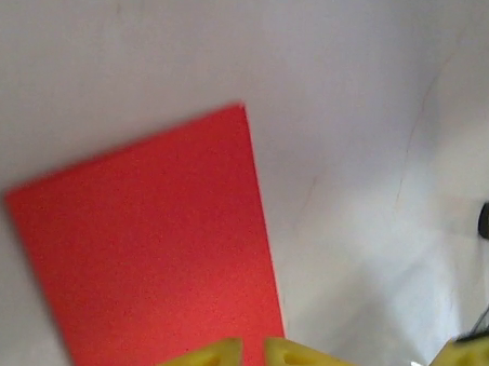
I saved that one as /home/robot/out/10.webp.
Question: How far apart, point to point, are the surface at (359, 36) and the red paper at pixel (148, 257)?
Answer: About 16.6 centimeters, straight-line.

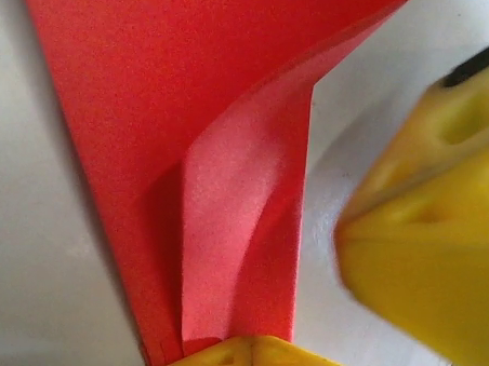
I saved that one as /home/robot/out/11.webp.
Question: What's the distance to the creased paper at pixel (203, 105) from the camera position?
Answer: Somewhere near 7.5 centimeters.

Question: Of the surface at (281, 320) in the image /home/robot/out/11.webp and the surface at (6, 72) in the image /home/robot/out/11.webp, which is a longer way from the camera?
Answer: It's the surface at (281, 320) in the image /home/robot/out/11.webp.

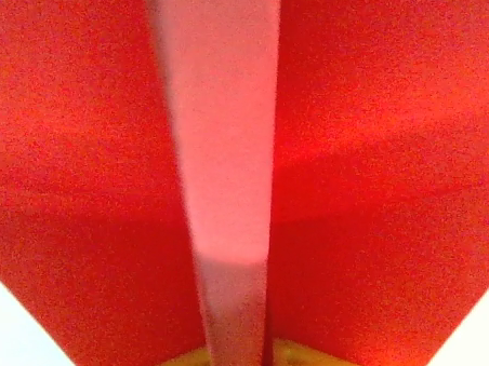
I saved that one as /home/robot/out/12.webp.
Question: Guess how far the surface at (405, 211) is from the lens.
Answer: 9.0 centimeters or so.

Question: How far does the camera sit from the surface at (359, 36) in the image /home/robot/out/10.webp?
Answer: 23.4 centimeters or so.

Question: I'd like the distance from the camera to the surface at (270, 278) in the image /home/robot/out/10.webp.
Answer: 20.1 centimeters.

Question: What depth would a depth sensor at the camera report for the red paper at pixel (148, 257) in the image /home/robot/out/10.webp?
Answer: The red paper at pixel (148, 257) in the image /home/robot/out/10.webp sits about 15.0 centimeters away.

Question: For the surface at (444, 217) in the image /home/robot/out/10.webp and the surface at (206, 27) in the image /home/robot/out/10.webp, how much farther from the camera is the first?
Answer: The surface at (444, 217) in the image /home/robot/out/10.webp is 21.0 centimeters farther back.

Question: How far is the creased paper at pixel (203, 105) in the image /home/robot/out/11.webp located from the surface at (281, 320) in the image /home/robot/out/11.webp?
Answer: About 5.4 centimeters, straight-line.

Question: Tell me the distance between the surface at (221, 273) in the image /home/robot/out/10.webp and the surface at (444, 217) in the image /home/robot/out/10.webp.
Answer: 26.4 centimeters

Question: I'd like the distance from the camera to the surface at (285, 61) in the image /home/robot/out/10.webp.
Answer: 19.2 centimeters from the camera.

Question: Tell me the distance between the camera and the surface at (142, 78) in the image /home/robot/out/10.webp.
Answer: The surface at (142, 78) in the image /home/robot/out/10.webp sits about 14.1 centimeters away.

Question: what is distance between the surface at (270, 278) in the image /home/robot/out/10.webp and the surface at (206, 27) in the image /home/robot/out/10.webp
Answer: Straight line: 11.4 centimeters.

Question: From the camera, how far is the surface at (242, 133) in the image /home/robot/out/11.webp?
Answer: Depth: 8.3 centimeters.

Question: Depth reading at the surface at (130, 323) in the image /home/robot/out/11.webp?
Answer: That's 7.2 centimeters.

